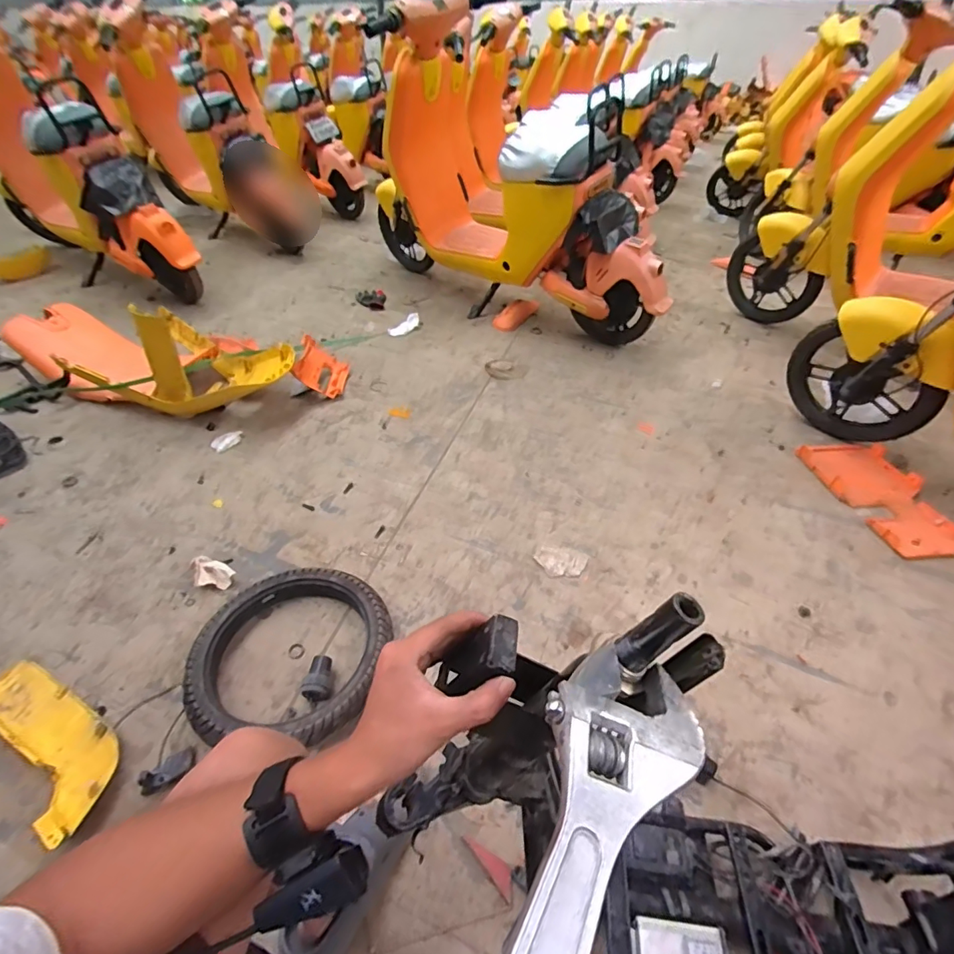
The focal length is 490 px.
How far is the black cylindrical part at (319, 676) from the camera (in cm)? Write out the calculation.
Endpoints: (318, 654), (317, 703)
Physical span ≈ 8.7 cm
Span in the image = √((318 − 317)² + (703 − 654)²) = 49 px
Distance = focal length × physical span / span in the image = 490 × 8.7 / 49 = 87.0 cm
